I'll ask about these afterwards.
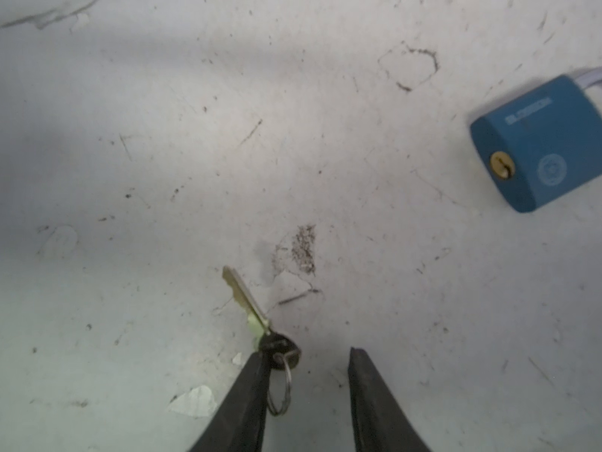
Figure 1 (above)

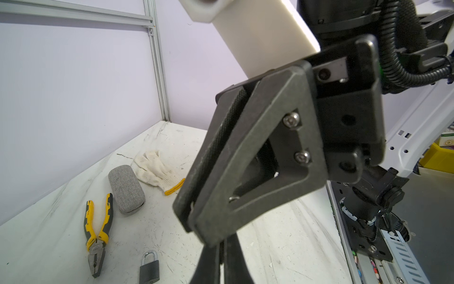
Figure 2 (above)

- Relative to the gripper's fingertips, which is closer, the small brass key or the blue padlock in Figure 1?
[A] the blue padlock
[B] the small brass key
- B
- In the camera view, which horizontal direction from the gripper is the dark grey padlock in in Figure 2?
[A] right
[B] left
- B
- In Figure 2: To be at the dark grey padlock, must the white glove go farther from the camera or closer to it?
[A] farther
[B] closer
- B
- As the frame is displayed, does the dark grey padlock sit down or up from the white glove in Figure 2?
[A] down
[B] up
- A
